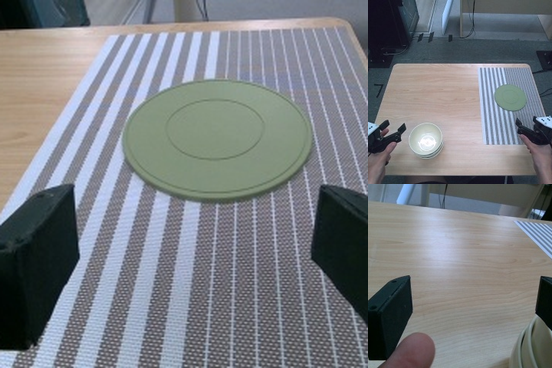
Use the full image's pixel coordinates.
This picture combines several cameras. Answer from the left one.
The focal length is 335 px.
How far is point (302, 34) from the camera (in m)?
0.399
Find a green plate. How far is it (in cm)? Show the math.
Pixel: (217, 140)
Edges: (123, 141), (312, 141)
Span in pixels = 312 - 123 = 189 px
True span: about 15.6 cm
Distance = focal length * true span / span in pixels = 335 * 15.6 / 189 = 27.7 cm
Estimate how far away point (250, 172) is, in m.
0.250
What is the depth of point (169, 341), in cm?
17.9
